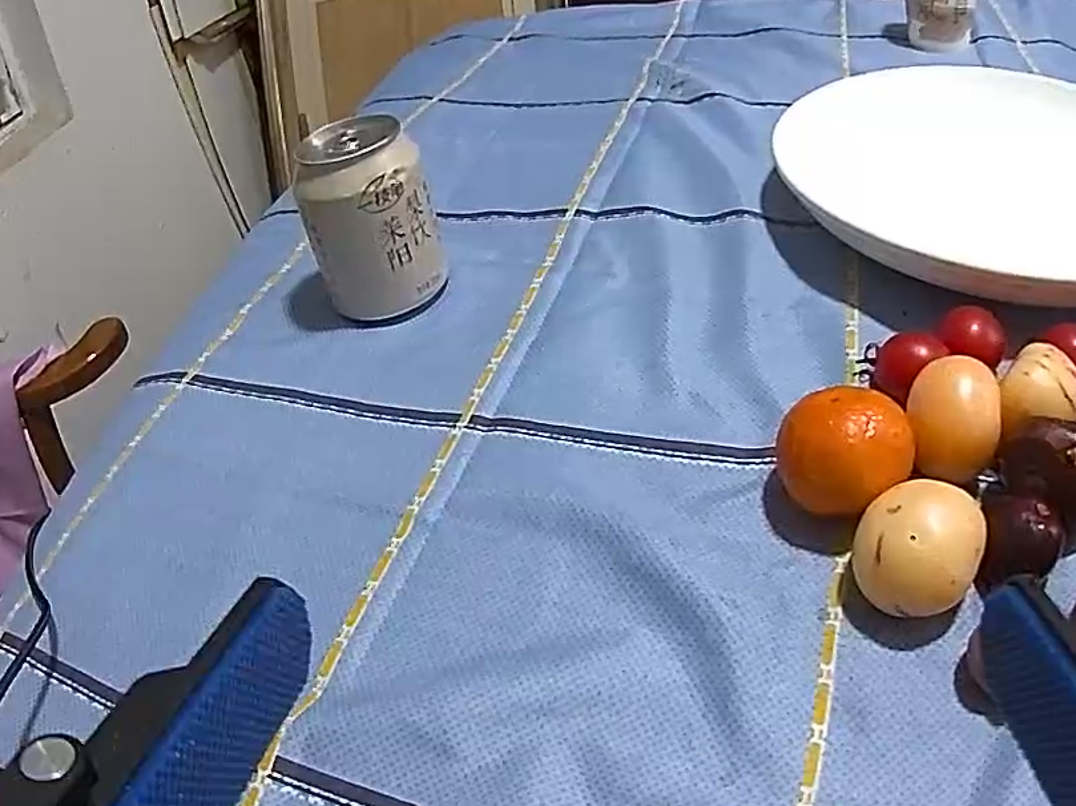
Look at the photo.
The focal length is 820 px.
Input: What would you say the width of the orange at pixel (842, 451) is (millimeters)? Just the number.
Output: 46
Input: distance from the white oval plate at pixel (1020, 188) to the can at pixel (362, 193) (millimeters)? Just the number.
Output: 349
Input: How far away does the can sit from the point where this was shot (millimeters)? Just the number.
Output: 353
